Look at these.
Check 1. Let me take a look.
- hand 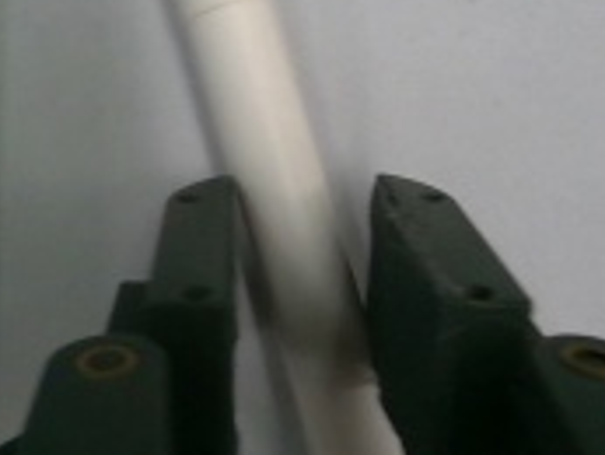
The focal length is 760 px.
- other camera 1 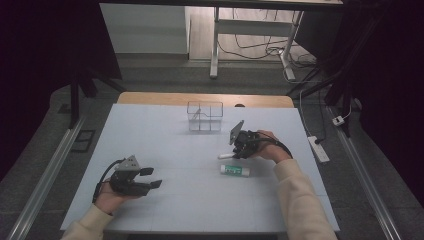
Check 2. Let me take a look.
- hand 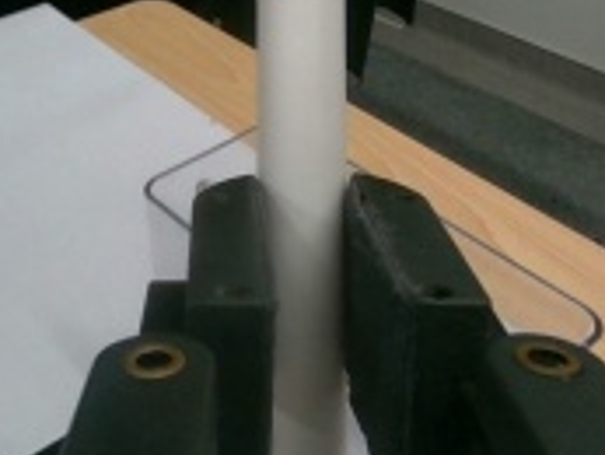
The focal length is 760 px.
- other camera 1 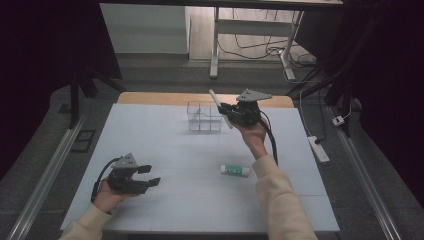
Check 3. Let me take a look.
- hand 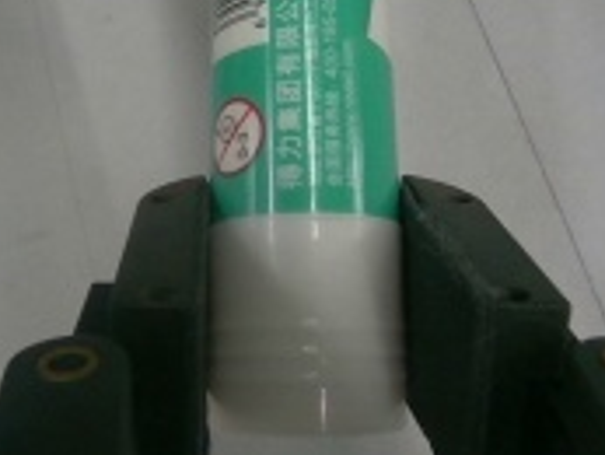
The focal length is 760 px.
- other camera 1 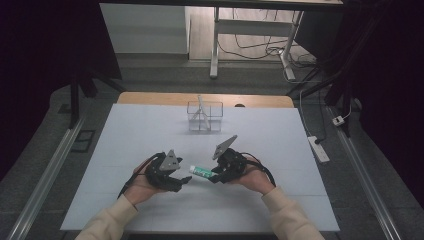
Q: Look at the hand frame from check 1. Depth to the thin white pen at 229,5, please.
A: About 11 centimetres from the camera.
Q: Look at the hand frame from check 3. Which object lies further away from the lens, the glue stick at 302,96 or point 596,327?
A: Probably point 596,327.
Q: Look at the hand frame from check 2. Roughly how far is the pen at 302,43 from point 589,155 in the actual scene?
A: About 155 centimetres, straight-line.
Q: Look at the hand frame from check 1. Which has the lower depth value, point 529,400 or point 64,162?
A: Point 529,400 is closer to the camera.
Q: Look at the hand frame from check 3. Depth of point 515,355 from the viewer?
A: Approximately 7 centimetres.
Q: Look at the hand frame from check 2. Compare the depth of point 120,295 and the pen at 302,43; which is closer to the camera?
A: The pen at 302,43.
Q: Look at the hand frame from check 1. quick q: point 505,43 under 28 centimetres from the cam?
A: yes
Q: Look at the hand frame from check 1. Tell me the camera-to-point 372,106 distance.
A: I'd say 12 centimetres.
